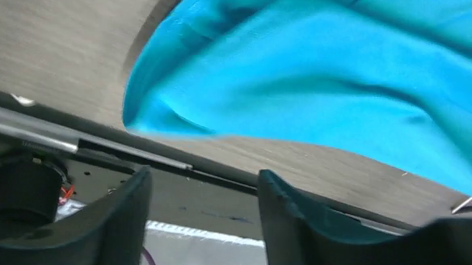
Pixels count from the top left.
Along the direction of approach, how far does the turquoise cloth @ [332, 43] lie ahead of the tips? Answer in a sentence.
Along where the gripper points, the separation between its tips and the turquoise cloth @ [332, 43] is 12.9 centimetres.
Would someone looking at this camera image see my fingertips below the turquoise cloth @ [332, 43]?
Yes.
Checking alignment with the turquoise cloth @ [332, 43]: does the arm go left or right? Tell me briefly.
The turquoise cloth @ [332, 43] lies to the gripper's right.
